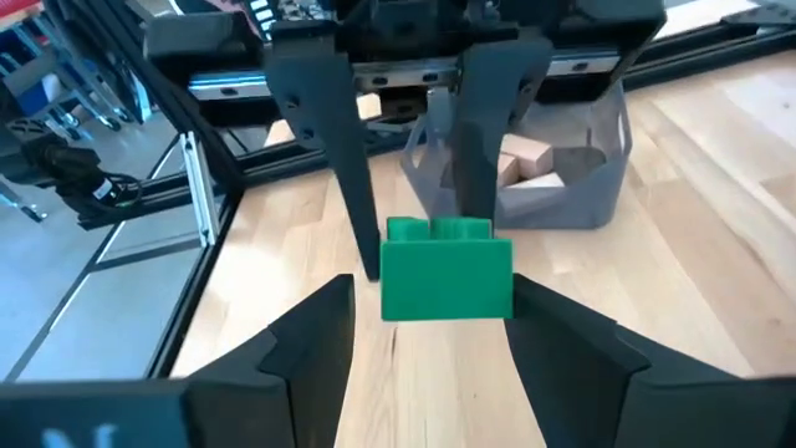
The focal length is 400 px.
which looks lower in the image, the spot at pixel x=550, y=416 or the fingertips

In the image, the spot at pixel x=550, y=416 appears lower than the fingertips.

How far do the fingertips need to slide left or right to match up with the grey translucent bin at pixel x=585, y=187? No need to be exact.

That's 6 inches right.

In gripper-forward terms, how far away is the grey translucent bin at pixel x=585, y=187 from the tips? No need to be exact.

About 9 inches along the axis.

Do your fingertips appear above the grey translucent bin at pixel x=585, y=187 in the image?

No.

